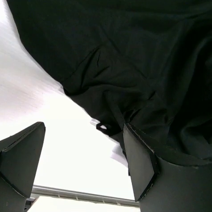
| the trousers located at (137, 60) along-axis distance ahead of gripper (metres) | 0.130 |
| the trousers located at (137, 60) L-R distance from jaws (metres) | 0.074 right |
